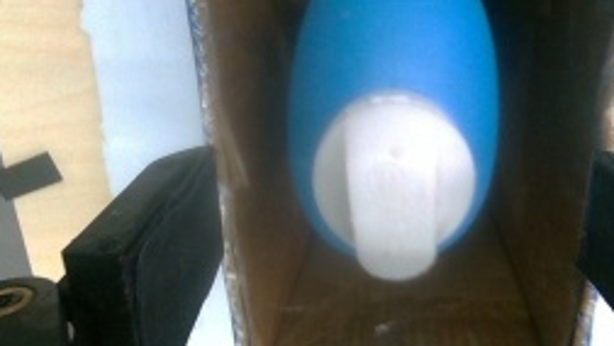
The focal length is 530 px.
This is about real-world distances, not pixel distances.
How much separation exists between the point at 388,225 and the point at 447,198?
13 millimetres

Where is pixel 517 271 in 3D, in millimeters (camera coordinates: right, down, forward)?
(76, 36, 187)

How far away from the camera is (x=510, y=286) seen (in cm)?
18.8

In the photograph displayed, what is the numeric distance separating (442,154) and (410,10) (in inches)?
1.56

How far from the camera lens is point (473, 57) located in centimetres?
12.1

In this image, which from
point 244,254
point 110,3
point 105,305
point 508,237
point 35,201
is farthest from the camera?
point 35,201

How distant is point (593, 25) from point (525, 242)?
0.082 m

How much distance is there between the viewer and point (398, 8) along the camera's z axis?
120mm

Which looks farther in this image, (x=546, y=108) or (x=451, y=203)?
(x=546, y=108)

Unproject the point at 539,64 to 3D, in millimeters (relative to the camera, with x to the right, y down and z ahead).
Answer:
(75, -35, 163)

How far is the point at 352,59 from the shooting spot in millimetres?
119

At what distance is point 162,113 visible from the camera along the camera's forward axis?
32.2 centimetres

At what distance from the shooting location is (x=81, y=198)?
0.363 meters

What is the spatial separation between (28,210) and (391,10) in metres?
0.335

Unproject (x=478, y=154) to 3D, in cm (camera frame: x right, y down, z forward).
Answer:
(4.0, -0.4, 12.0)

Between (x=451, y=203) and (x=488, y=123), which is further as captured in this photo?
(x=488, y=123)

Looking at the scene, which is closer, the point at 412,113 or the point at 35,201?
the point at 412,113

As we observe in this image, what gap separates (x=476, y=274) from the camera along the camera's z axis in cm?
19.7

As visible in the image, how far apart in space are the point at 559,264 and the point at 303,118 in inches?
3.40

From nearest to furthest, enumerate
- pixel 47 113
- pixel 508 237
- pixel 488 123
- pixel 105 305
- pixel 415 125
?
pixel 105 305 → pixel 415 125 → pixel 488 123 → pixel 508 237 → pixel 47 113

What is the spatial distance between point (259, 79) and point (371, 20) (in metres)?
0.053

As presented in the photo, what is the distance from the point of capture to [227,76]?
0.138 m

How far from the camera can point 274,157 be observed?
0.584 ft
